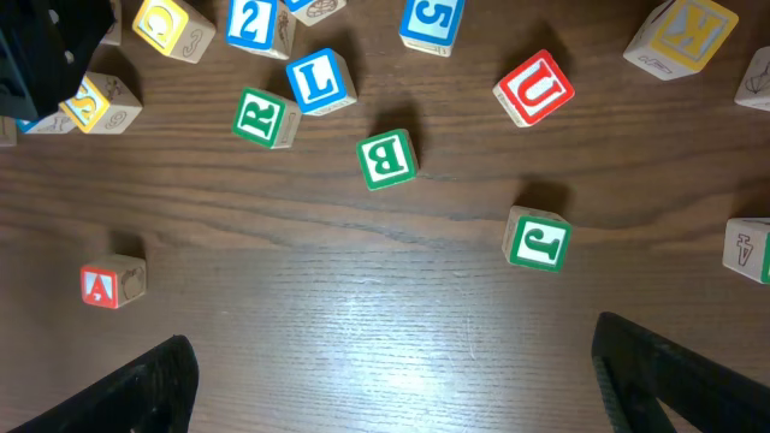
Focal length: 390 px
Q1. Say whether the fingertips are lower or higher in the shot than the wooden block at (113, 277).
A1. Lower.

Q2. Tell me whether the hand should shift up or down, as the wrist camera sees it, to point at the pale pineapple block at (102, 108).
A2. Up.

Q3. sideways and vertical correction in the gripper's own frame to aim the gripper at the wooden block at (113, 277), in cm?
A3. Left by 19.4 centimeters and down by 8.6 centimeters.

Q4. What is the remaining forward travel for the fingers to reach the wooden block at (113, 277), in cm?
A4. About 16.2 centimeters.

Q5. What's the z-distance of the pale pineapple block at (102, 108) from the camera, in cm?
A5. About 25.3 centimeters.

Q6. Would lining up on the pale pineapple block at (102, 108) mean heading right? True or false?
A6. False.

